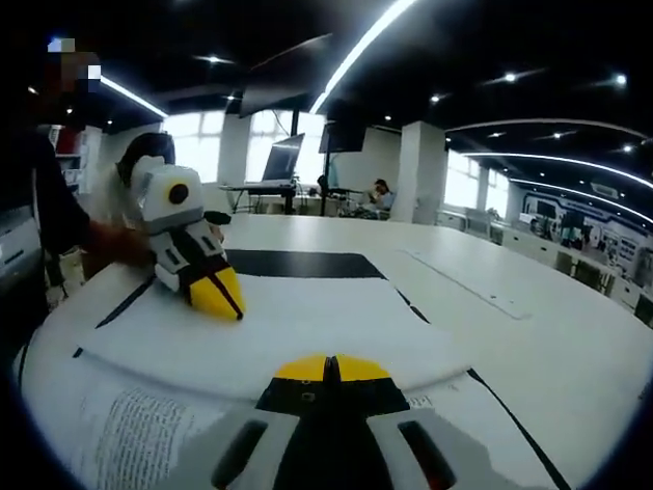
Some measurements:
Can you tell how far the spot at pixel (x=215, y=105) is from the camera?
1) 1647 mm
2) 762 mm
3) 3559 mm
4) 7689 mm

3

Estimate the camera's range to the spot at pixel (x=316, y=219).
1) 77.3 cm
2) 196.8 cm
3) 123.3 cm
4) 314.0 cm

1

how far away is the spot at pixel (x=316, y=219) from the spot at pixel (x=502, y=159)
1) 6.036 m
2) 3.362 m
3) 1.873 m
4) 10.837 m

1

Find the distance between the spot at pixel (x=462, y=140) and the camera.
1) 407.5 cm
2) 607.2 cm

1

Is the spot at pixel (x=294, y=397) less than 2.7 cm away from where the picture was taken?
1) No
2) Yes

1

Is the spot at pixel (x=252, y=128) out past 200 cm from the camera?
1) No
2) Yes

2

